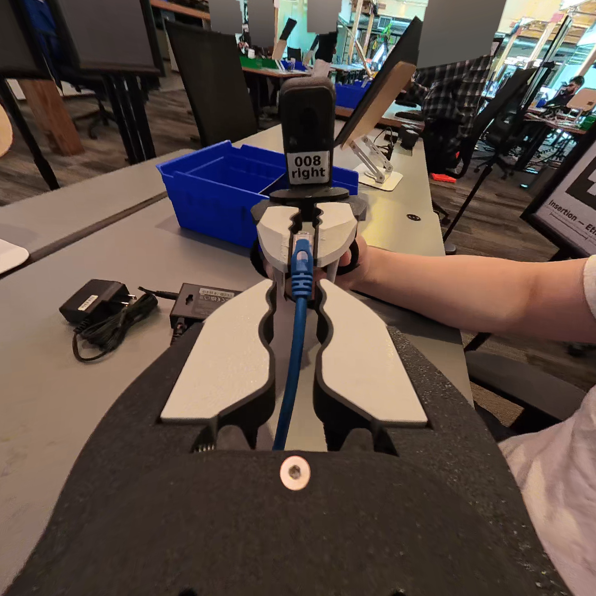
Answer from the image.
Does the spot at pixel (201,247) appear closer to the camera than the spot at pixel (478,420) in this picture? no
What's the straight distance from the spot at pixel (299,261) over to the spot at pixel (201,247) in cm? 33.8 cm
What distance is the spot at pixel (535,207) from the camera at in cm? 62.2 cm
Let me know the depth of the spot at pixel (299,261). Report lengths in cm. 12.3 cm
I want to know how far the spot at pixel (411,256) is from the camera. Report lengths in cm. 32.7 cm
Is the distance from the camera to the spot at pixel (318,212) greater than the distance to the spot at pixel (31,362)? no
